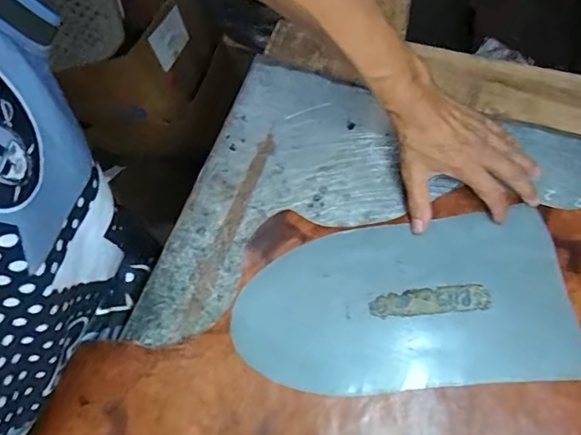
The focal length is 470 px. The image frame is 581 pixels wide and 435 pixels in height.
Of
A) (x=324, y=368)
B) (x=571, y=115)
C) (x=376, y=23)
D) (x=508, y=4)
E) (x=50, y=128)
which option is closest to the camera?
(x=50, y=128)

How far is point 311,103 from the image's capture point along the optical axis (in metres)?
0.538

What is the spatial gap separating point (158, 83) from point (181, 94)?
307mm

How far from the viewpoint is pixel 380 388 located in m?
0.396

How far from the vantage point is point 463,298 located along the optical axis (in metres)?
0.423

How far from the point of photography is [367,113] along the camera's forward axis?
52.1 cm

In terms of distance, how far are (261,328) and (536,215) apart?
291 mm

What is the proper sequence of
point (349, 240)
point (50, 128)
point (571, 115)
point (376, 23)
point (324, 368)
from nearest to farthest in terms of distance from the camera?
point (50, 128)
point (376, 23)
point (324, 368)
point (349, 240)
point (571, 115)

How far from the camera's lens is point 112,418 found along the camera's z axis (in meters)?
0.404

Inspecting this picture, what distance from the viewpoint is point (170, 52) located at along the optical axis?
49.60 inches

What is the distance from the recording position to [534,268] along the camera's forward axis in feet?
1.409

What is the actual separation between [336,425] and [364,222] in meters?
0.190

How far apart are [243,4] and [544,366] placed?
3.853 feet

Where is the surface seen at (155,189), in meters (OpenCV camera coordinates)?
(-0.451, -0.093, 1.613)

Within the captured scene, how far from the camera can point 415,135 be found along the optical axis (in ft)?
1.411

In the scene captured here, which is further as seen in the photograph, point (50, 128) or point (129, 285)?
point (129, 285)

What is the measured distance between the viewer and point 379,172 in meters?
0.492

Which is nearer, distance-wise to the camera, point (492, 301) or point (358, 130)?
point (492, 301)

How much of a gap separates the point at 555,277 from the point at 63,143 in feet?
1.382

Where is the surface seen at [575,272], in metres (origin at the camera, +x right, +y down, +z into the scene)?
(0.271, 0.052, 0.427)

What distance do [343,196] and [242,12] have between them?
1.004m

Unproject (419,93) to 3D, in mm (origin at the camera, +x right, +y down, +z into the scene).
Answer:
(115, -111, 410)

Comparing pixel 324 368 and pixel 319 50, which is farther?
pixel 319 50
